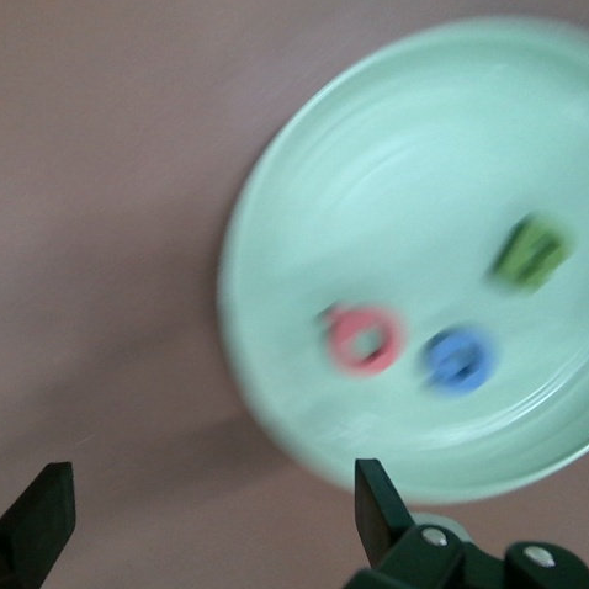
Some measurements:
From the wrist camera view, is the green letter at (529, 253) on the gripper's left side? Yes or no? no
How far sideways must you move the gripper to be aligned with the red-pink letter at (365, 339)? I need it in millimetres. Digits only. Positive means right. +67
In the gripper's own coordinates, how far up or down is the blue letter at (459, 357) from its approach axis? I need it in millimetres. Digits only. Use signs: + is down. -23
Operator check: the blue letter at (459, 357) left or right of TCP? right
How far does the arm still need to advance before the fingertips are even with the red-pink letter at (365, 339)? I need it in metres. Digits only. 0.060
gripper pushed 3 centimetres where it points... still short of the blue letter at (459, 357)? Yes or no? yes
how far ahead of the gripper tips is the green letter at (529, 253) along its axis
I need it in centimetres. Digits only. 5.6
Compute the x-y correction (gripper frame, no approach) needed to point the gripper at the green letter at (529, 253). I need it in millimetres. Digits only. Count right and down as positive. (+139, -72)
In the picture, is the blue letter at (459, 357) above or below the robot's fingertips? above
